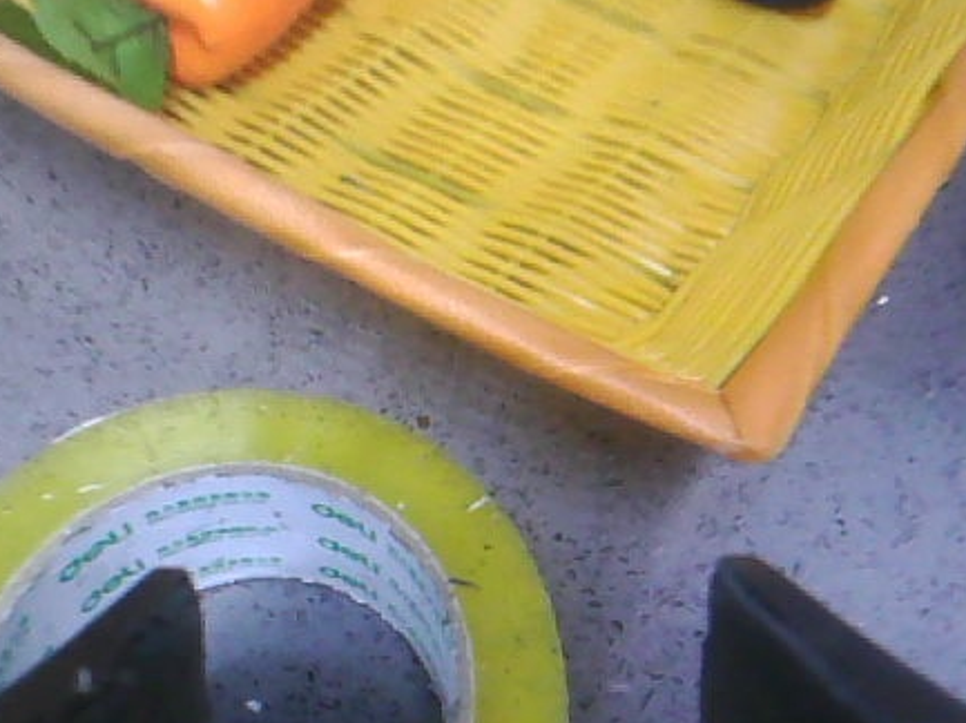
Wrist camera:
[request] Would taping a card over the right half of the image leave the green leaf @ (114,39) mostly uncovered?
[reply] yes
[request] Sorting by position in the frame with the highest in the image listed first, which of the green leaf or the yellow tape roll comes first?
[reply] the green leaf
